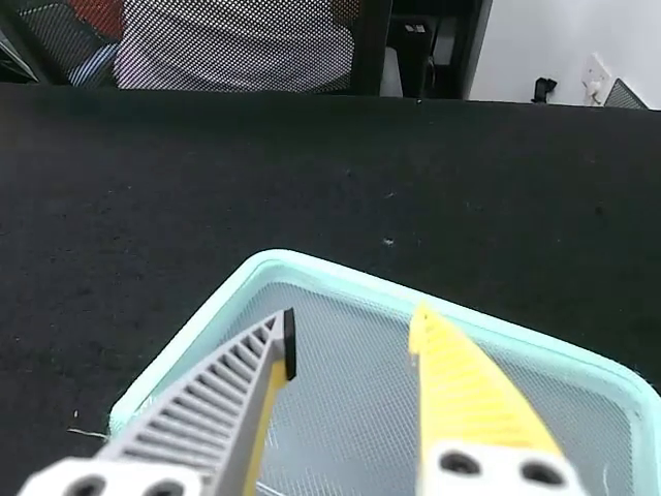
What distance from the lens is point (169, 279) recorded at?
27.4 centimetres

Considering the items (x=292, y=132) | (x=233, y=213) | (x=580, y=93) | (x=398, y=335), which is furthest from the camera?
(x=580, y=93)

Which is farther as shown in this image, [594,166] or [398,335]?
[594,166]

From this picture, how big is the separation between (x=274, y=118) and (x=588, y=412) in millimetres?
317

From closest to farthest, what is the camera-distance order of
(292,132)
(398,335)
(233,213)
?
(398,335) < (233,213) < (292,132)

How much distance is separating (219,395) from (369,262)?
19.9cm

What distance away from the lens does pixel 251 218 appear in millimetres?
316

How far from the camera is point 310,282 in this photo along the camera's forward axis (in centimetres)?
27.3

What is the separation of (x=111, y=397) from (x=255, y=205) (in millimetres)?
154

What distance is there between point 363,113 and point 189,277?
9.05 inches

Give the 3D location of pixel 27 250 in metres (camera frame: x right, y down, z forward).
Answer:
(-0.181, 0.006, 0.292)

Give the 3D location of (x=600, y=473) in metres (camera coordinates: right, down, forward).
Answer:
(0.118, 0.098, 0.198)

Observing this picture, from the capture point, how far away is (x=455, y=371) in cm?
10.0

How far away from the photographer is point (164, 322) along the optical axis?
0.251 m

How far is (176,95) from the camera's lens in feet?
1.448

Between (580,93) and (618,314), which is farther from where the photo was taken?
(580,93)

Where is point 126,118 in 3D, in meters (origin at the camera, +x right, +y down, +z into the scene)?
(-0.168, -0.107, 0.410)

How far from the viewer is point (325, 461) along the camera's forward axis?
0.202 metres

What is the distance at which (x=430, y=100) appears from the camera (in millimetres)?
438

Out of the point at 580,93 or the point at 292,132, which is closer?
the point at 292,132

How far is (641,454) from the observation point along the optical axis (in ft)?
0.662

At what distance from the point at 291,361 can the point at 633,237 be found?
287mm

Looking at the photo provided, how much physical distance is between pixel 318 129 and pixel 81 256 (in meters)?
0.211
